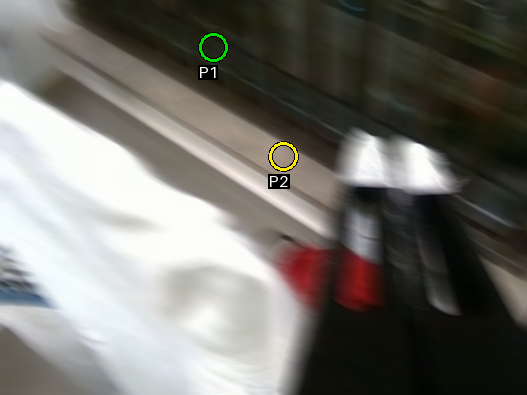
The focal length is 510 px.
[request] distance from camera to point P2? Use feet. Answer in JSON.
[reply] {"estimate_ft": 4.1}
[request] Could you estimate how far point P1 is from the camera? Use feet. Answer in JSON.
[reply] {"estimate_ft": 4.2}
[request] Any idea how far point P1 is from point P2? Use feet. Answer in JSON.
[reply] {"estimate_ft": 1.1}
